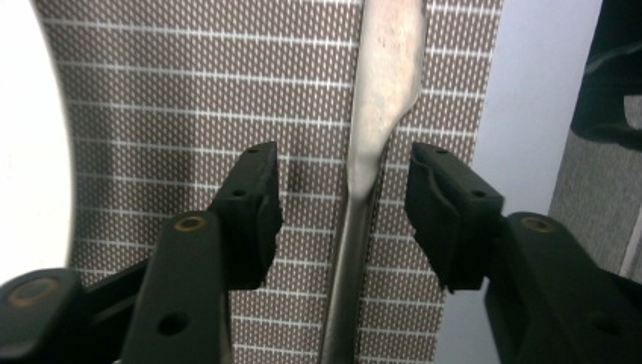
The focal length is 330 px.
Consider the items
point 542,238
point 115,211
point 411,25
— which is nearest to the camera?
point 542,238

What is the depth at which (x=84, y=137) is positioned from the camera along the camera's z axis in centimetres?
11.8

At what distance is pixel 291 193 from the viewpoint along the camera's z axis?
0.121 metres

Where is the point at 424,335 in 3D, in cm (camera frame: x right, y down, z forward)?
(4.2, 6.3, 13.3)

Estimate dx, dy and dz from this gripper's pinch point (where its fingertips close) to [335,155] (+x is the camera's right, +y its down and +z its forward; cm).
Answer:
(-0.5, -1.1, 0.5)

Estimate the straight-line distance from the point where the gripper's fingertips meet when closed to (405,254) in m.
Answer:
0.036

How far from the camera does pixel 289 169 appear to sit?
119 millimetres

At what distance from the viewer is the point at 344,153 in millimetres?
117

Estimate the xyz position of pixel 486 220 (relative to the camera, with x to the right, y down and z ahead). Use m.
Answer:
(0.036, 0.008, 0.070)

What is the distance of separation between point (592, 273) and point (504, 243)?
0.015 meters

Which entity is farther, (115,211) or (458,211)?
(115,211)

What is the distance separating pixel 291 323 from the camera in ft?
0.441

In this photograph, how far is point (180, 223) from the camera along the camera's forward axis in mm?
69

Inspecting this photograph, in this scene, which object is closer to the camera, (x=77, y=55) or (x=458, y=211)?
(x=458, y=211)

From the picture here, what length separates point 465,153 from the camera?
0.377ft

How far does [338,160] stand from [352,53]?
0.036 m

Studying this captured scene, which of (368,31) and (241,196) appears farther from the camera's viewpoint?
(368,31)

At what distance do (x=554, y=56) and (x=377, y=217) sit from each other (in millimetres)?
79

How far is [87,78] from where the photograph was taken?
4.46 inches

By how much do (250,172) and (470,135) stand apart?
77 millimetres

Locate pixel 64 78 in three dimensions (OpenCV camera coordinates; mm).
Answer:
(-90, -36, 114)

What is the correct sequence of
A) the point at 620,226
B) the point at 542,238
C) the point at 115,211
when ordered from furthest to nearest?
1. the point at 620,226
2. the point at 115,211
3. the point at 542,238

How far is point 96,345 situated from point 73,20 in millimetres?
105

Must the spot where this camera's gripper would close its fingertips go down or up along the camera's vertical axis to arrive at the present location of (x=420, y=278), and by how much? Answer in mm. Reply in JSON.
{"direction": "down", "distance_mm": 35}

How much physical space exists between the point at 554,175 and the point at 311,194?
0.285 feet

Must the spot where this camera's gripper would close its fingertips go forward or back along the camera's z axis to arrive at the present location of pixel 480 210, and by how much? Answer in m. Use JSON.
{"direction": "back", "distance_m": 0.042}

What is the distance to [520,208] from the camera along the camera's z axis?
119 mm
